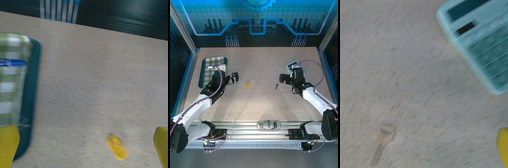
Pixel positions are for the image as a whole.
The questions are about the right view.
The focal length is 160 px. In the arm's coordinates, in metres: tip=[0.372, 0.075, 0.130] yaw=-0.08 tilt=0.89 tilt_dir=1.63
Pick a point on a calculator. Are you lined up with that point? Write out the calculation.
Calculator: at (493, 51)
Spot straight below the gripper: (431, 143)
Gap right in the picture ≈ 0.089 m
Gap up in the picture ≈ 0.111 m
Picture right, in the arm's axes = (cos(yaw), sin(yaw)) = (cos(-0.08), sin(-0.08)) = (0.997, -0.080)
Picture up, in the arm's axes = (-sin(yaw), cos(yaw)) = (0.080, 0.997)
Move = gap right × picture right + gap up × picture up = 0.089 × (0.997, -0.080) + 0.111 × (0.080, 0.997) = (0.098, 0.104) m
Goal = tip + move = (0.372, 0.075) + (0.098, 0.104) = (0.470, 0.179) m
Distance to move = √(0.098² + 0.104²) = 0.143 m
Lined up (within 0.02 m)? 0.143 ≥ 0.02, so no
